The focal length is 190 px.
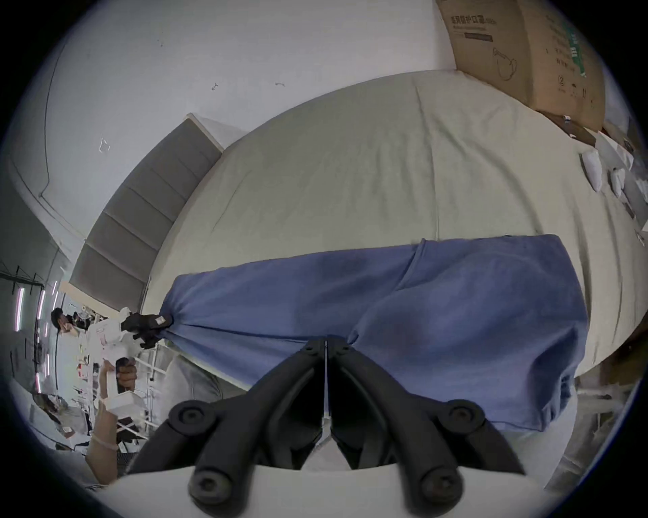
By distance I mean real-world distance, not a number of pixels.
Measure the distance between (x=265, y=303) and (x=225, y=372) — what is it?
114mm

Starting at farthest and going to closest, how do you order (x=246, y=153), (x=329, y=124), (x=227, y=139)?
(x=227, y=139) > (x=246, y=153) > (x=329, y=124)

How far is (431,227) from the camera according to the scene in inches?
7.68

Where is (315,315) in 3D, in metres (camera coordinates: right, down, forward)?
(-0.008, 0.057, 0.188)

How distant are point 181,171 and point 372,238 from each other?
3.601 feet

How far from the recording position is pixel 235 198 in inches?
18.33

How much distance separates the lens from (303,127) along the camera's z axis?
53.6 cm

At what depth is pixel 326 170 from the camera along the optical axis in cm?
33.7

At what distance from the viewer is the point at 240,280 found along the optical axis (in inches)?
10.84

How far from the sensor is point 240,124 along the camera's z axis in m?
0.928

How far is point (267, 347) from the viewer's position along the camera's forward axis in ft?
0.621

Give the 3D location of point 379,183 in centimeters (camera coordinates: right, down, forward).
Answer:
(8.2, -11.3, 26.2)

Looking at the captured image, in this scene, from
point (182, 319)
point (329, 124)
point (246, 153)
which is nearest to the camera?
point (182, 319)

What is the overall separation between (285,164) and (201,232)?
295mm

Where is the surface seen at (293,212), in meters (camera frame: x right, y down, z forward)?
(-0.052, -0.078, 0.312)

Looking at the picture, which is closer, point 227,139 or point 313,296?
point 313,296

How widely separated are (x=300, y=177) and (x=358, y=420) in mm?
386

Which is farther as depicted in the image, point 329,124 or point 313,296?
point 329,124

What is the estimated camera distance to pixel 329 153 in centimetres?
36.5

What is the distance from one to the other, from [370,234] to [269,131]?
800 millimetres

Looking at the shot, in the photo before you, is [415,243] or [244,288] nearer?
[415,243]

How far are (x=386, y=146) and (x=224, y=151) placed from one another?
1142 mm

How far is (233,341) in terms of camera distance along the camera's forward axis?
21.7 centimetres
